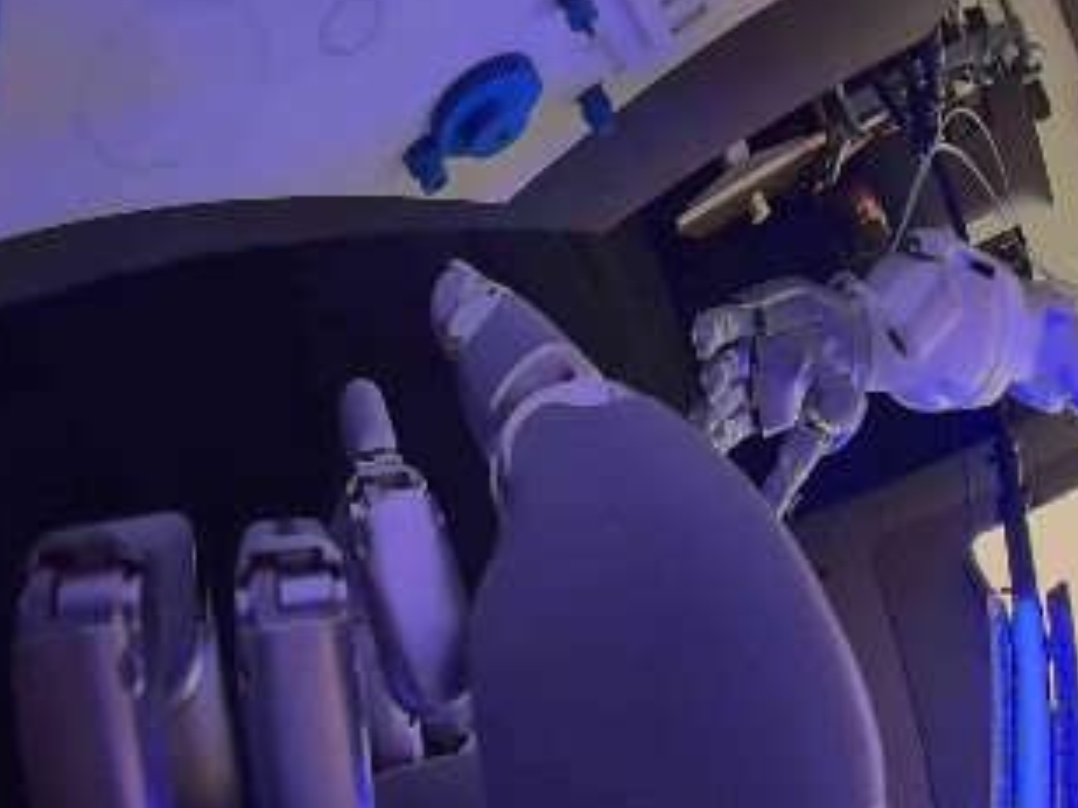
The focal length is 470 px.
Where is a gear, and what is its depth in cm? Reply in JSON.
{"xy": [488, 110], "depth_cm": 20.8}
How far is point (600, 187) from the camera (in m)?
0.505
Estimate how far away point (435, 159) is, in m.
0.230
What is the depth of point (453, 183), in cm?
30.6
